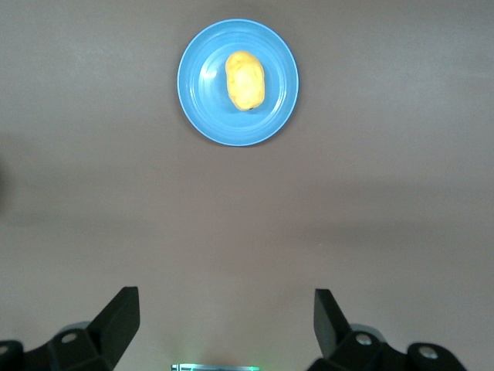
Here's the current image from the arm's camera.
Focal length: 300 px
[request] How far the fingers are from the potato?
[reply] roughly 37.2 centimeters
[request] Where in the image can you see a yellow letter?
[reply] I don't see a yellow letter.
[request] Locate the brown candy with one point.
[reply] I can't spot any brown candy.
